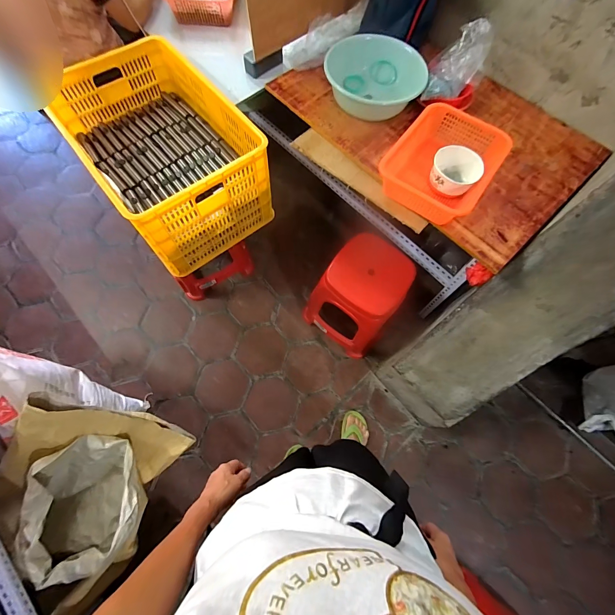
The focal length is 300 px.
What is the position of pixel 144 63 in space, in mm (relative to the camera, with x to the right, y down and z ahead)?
(-515, -772, 956)

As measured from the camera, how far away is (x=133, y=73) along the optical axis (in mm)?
952

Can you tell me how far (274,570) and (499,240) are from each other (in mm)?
862

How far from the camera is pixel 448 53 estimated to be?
2.893 feet

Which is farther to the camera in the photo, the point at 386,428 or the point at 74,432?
the point at 386,428

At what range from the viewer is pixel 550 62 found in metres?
0.903

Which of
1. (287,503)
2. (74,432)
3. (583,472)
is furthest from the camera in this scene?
(583,472)

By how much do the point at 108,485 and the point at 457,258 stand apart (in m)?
1.505

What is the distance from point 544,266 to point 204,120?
3.703 ft

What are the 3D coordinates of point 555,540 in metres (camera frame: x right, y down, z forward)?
(0.902, 0.849, 1.099)

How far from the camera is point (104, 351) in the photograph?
4.358 ft

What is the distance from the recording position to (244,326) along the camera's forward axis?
137.9cm

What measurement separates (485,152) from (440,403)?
2.534 ft

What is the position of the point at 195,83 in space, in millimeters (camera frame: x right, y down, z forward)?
(-340, -680, 919)

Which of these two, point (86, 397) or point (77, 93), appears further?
point (86, 397)

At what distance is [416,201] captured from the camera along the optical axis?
31.27 inches

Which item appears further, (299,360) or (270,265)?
(270,265)

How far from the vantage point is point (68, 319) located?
137.7 centimetres

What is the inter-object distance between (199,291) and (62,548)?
955 mm

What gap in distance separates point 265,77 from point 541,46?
32.92 inches

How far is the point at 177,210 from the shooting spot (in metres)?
0.771

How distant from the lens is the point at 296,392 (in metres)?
1.304

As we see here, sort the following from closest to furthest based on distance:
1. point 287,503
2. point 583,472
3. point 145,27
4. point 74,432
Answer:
point 287,503 < point 74,432 < point 145,27 < point 583,472
